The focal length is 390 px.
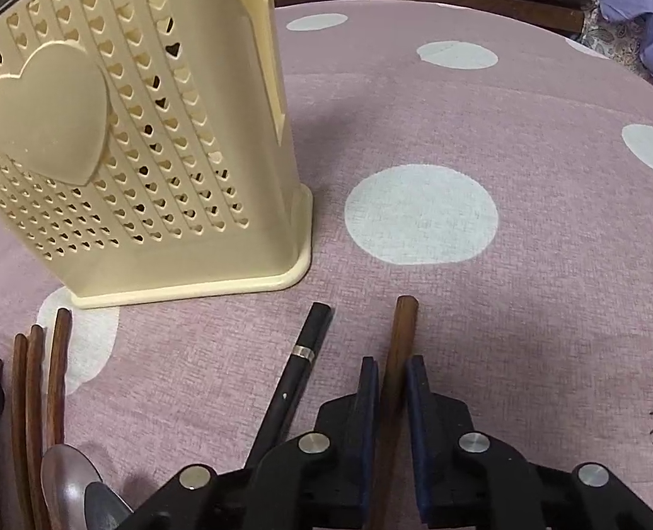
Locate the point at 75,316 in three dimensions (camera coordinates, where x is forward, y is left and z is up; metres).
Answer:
(0.170, 0.132, -0.026)

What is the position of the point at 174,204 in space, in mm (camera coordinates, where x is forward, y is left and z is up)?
(123, 52, 20)

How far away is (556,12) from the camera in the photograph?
40.2 cm

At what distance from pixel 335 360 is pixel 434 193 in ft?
0.311

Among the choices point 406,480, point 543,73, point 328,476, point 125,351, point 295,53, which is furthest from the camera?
point 295,53

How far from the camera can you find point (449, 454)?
0.239ft

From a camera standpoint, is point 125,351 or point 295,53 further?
point 295,53

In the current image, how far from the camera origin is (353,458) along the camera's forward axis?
0.074 metres

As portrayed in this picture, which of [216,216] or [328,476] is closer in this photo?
[328,476]

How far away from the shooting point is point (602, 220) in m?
0.153

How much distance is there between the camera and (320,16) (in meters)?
0.401

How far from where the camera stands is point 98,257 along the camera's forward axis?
0.144 meters

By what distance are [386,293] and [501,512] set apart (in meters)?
0.104

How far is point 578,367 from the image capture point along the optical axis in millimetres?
114

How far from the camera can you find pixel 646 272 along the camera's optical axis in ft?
0.428

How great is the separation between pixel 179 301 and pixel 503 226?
0.487ft

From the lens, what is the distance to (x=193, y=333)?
15.2cm

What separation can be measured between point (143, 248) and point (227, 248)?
3.5 centimetres

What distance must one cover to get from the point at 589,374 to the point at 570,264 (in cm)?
5.1

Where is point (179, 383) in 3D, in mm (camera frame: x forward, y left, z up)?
(139, 59, -45)

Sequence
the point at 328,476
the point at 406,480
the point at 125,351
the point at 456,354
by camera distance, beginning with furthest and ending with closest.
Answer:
the point at 125,351
the point at 456,354
the point at 406,480
the point at 328,476

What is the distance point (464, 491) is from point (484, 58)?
0.324 m

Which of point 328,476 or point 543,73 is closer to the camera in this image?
point 328,476
